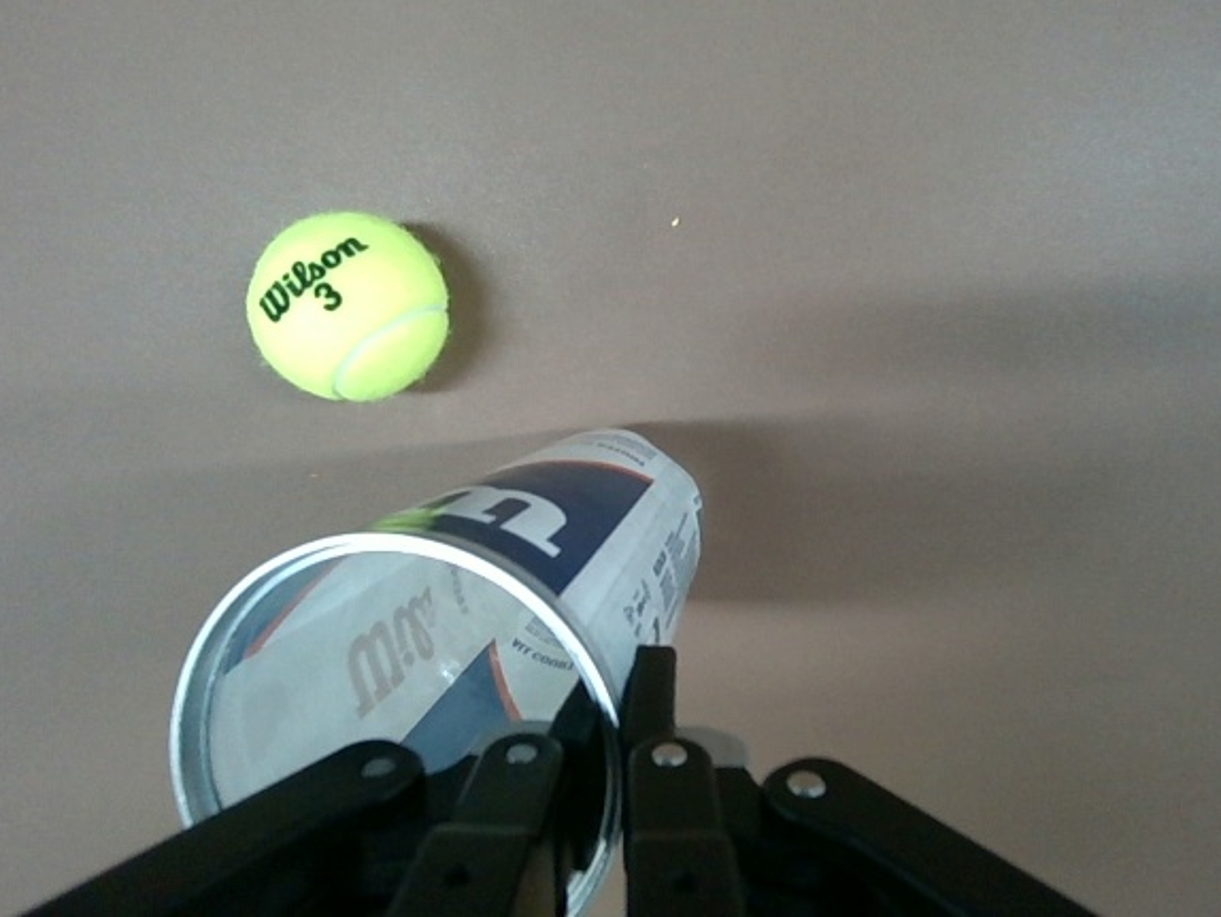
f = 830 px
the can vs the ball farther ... The ball.
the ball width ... 0.066 m.
